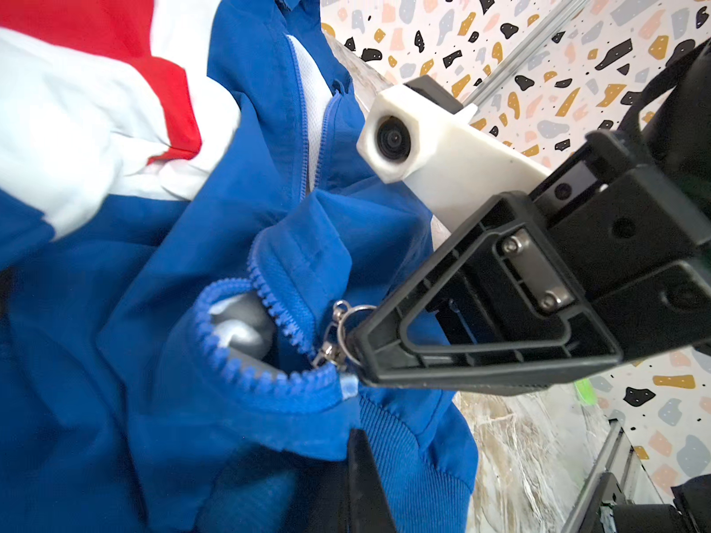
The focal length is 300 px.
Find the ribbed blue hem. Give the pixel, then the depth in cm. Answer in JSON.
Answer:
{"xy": [405, 443], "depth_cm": 12.8}

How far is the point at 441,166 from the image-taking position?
0.478 ft

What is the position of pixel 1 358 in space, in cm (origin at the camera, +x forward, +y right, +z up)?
(9.0, -11.3, -2.7)

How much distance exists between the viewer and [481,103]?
0.794 meters

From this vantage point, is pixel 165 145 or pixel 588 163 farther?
pixel 165 145

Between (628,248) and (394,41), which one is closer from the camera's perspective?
(628,248)

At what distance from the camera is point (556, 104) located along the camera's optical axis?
69.4 cm

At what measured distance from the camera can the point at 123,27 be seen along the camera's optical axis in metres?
0.184

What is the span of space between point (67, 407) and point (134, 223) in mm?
73

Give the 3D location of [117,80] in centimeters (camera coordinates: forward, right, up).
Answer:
(11.5, -9.1, 6.6)

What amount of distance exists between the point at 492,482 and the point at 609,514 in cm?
19.3

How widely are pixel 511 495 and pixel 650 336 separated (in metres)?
0.243

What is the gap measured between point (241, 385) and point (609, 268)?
11.6 centimetres

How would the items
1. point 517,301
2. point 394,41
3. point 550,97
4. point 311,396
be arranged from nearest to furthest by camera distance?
point 311,396, point 517,301, point 394,41, point 550,97

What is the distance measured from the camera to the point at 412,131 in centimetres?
13.9

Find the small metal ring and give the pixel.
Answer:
(356, 318)

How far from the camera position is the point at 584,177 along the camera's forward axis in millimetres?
108

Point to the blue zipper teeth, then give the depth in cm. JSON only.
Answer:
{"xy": [266, 296], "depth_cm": 8.8}

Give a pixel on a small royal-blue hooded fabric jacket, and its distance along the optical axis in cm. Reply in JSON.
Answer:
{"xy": [63, 369], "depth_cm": 9.4}

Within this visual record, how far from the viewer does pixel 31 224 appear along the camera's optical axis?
8.2 centimetres

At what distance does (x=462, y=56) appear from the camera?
0.701 meters
